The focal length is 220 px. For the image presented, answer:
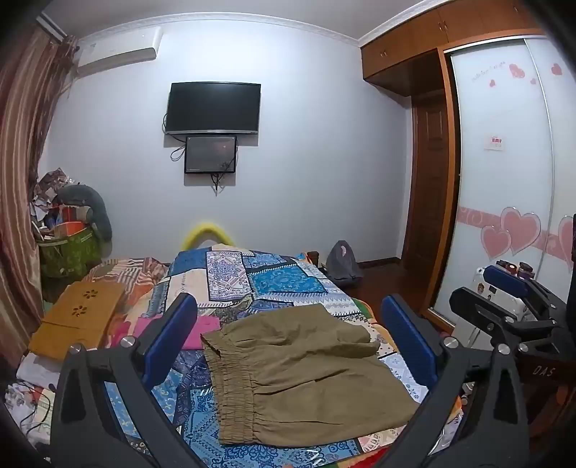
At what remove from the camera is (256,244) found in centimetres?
189.5

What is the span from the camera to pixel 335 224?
6.909ft

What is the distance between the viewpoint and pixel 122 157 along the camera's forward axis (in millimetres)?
1326

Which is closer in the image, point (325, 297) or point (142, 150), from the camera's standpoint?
point (325, 297)

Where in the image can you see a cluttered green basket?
[68,248]

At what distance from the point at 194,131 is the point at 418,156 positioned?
7.311 ft

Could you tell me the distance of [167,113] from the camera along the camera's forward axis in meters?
1.321

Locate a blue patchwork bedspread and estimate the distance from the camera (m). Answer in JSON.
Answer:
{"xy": [266, 277], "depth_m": 0.876}

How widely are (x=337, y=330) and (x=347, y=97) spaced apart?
2.075 meters

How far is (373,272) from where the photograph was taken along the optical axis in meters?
2.253

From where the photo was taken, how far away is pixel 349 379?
0.334 metres

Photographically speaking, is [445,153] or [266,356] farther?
[445,153]

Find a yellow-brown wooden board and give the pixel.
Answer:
[77,313]

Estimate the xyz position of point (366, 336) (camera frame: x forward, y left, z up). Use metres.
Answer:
(0.496, -0.198, -0.266)

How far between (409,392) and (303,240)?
1.737m

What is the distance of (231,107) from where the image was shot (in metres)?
1.472

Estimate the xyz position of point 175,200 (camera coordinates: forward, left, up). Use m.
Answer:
(1.574, 0.895, 0.251)

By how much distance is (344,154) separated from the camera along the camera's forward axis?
1954 millimetres

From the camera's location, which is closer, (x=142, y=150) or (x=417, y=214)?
(x=142, y=150)

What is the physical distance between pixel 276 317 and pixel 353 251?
183.6cm
